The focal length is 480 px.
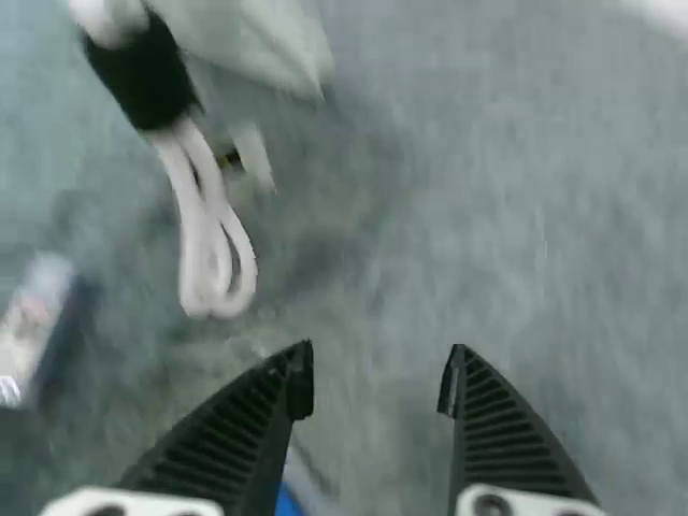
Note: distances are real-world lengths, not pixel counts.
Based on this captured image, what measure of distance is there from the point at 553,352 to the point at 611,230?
79 millimetres

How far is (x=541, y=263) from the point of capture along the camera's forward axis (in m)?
0.25

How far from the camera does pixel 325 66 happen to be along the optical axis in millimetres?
274

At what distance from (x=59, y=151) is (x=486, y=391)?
9.07 inches

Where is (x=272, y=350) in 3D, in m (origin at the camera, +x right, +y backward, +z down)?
(-0.036, -0.215, 0.041)

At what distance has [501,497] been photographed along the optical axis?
77 mm

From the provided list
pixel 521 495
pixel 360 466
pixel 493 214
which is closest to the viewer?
pixel 521 495

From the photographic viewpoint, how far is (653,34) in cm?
32.2

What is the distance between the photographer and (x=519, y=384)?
0.738 ft

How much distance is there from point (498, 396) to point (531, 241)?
16.6cm

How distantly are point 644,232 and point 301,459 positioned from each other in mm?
214

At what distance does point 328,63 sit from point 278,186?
0.08 m

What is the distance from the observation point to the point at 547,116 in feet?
0.94

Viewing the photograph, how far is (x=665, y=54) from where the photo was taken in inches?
12.55

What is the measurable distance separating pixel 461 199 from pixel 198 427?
0.20 m

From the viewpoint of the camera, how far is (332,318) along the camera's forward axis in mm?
224

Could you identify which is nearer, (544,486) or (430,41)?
(544,486)

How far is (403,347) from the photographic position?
22.3 centimetres

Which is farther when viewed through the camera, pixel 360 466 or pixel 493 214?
pixel 493 214

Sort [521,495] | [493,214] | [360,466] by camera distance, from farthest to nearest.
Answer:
[493,214]
[360,466]
[521,495]

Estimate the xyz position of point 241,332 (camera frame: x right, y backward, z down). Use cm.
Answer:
(-5.0, -21.6, 3.3)

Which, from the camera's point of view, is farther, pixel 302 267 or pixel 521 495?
pixel 302 267

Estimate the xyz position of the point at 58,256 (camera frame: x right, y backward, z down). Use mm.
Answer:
(-132, -217, -1)
